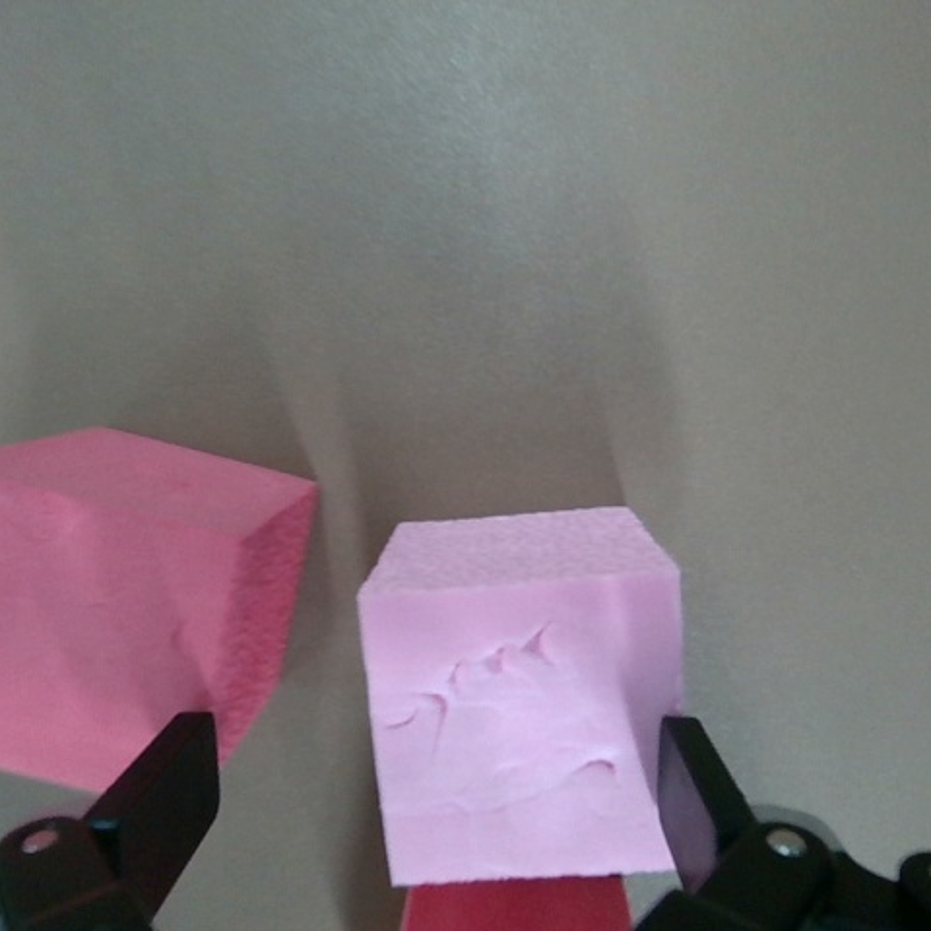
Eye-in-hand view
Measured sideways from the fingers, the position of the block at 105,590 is 61 mm left.
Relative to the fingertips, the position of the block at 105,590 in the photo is higher.
